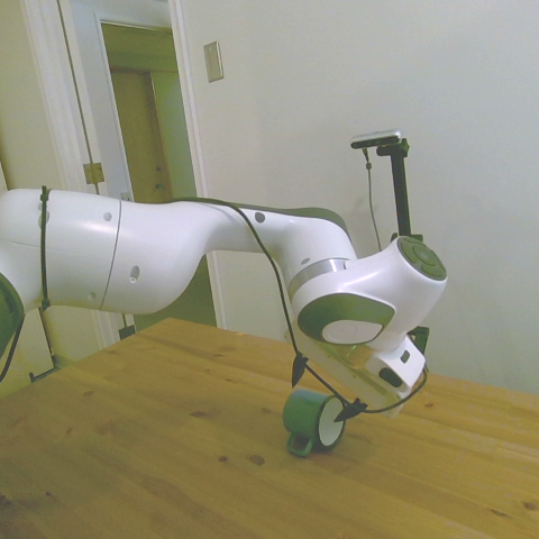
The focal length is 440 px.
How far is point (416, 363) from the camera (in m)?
0.580
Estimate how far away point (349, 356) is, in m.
0.582
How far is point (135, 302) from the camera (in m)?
0.397
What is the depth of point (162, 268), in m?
0.390
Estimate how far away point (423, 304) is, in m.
0.501
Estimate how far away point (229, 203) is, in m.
0.517
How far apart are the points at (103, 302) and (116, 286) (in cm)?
3.5
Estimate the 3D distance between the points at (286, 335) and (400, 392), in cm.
18.2
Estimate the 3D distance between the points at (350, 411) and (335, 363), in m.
0.094
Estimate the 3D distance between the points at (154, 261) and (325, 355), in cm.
35.8
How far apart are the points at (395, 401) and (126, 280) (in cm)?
41.5
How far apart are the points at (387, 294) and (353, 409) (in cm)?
26.2
